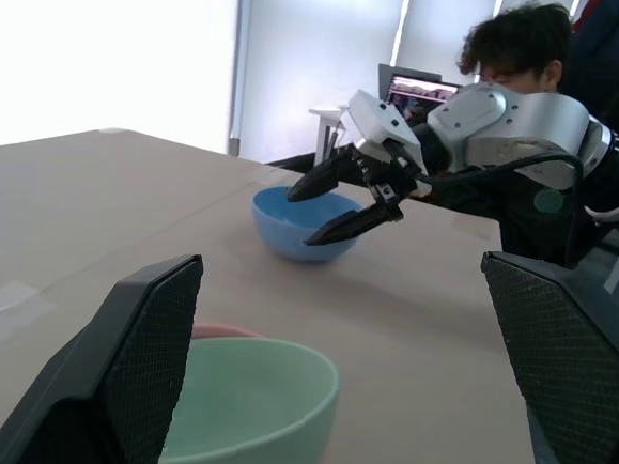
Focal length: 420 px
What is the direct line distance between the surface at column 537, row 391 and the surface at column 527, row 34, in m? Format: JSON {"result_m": 1.00}
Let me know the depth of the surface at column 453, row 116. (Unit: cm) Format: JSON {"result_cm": 36}
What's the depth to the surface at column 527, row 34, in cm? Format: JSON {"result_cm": 88}
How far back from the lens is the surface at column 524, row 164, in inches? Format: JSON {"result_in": 13}
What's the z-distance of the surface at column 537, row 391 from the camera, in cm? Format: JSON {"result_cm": 8}
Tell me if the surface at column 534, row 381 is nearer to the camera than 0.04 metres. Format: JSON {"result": false}
